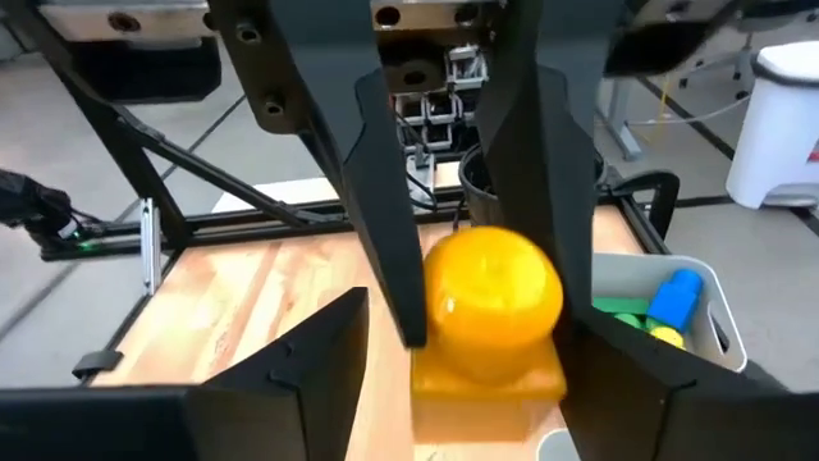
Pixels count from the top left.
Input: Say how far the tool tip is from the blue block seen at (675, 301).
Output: 0.39 meters, roughly.
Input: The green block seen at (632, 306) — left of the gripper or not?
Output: Nope.
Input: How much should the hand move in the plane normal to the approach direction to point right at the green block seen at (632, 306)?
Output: Shift 0.23 meters to the right and 0.17 meters down.
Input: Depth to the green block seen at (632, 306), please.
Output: About 0.44 meters.
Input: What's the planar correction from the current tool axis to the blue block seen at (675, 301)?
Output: Aligning the claw with the blue block seen at (675, 301) in the gripper's frame takes 0.25 meters to the right and 0.15 meters down.
